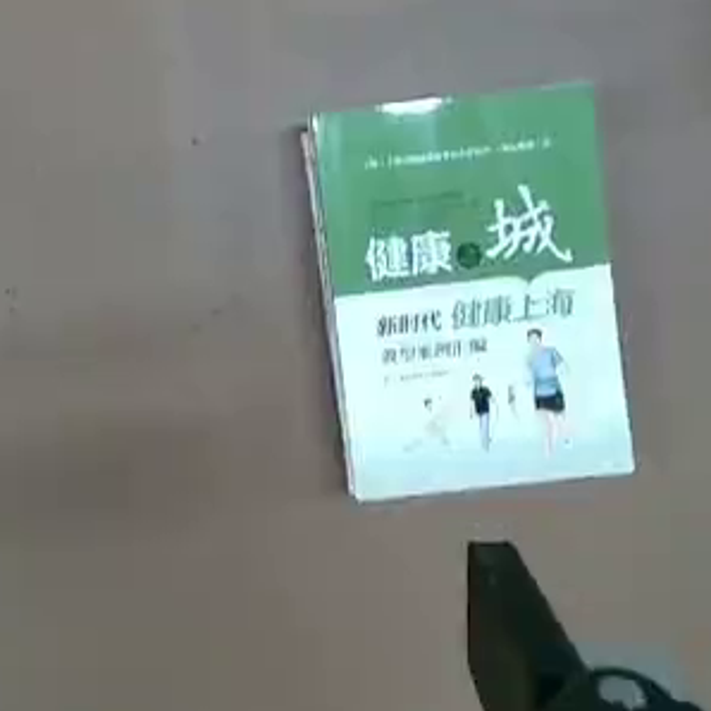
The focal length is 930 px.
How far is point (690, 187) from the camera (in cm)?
60.5
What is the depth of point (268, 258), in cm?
60.5
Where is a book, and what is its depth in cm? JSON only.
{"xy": [459, 208], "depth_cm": 56.3}
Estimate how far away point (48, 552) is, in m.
0.608
